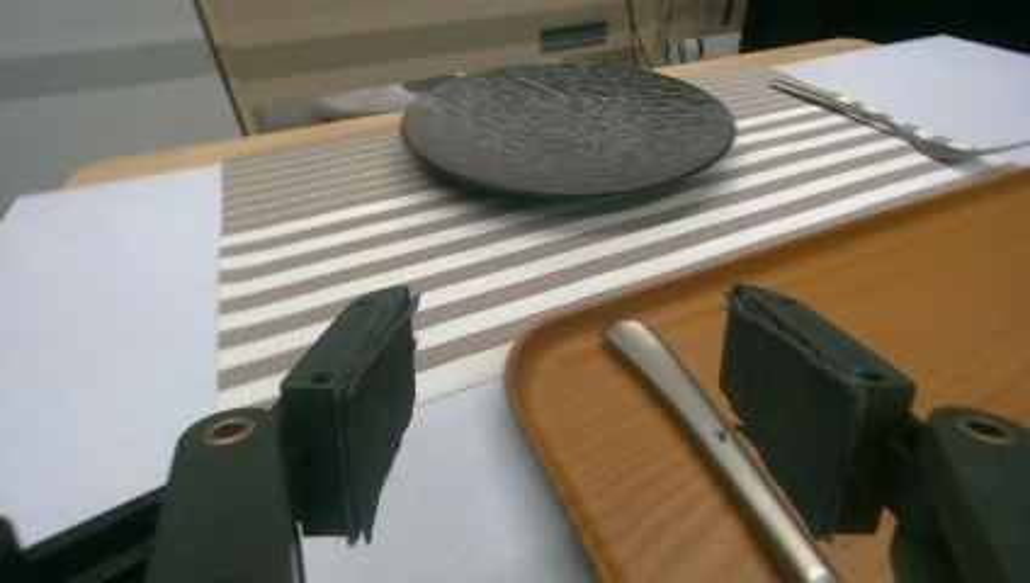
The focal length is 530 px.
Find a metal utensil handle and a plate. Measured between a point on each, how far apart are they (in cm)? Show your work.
Metal utensil handle: pixel (637, 346), depth ≈ 19.6 cm
Plate: pixel (545, 127), depth ≈ 35.4 cm
Difference in the image plane ≈ 13.3 cm
Depth difference = 35.4 − 19.6 = 15.8 cm
Total distance = √(difference in the image plane² + depth difference²) = √(13.3² + 15.8²) = 20.7 cm
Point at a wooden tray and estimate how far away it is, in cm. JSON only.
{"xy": [914, 275], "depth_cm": 23.2}
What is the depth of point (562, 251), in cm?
25.6
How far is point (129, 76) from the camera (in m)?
1.09
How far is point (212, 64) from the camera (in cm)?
114.6
